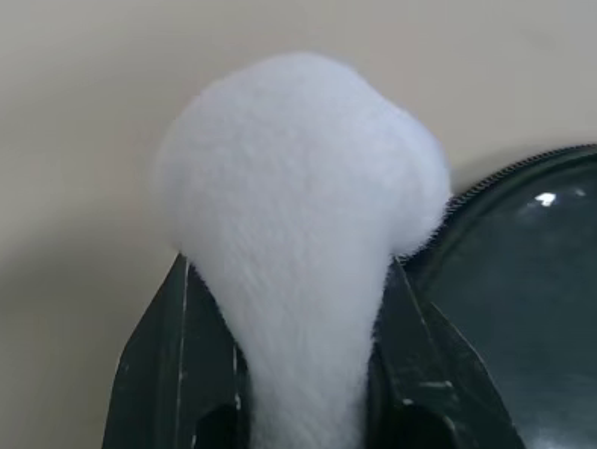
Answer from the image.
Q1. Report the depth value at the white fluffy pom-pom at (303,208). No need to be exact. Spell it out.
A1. Seven centimetres

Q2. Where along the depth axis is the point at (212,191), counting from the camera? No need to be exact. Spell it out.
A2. Seven centimetres

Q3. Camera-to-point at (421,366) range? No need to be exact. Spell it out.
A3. Six centimetres

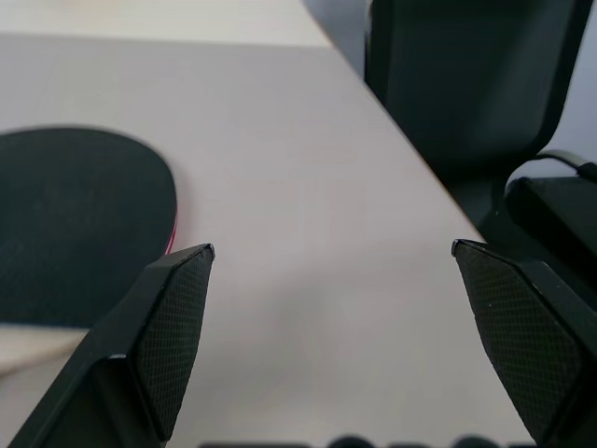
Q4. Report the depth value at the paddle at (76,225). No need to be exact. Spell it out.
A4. Nineteen centimetres

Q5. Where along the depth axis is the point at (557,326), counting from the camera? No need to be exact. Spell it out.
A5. Six centimetres

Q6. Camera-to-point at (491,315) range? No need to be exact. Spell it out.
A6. Eight centimetres

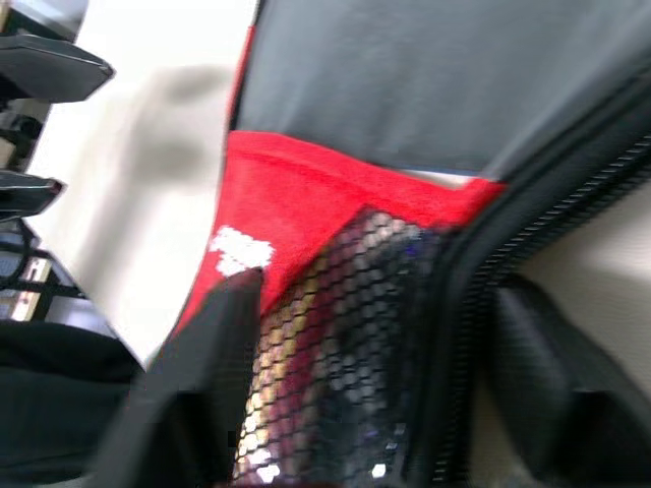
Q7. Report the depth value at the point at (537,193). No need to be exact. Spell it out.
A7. Eight centimetres

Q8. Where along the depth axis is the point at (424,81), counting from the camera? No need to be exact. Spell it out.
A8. Ten centimetres

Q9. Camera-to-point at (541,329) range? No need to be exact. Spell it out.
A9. Seven centimetres

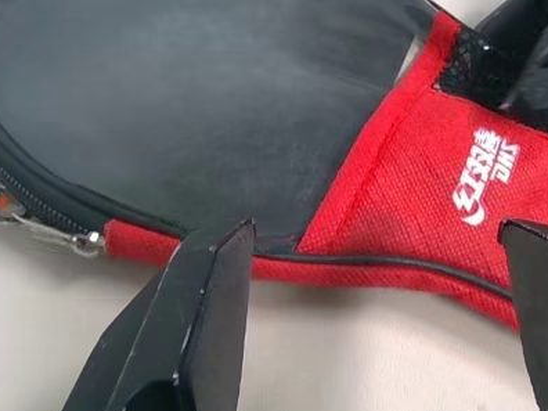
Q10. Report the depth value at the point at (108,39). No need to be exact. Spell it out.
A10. Sixteen centimetres

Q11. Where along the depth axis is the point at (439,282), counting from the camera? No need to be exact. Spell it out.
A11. Thirteen centimetres

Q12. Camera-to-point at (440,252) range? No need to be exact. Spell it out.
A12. Thirteen centimetres

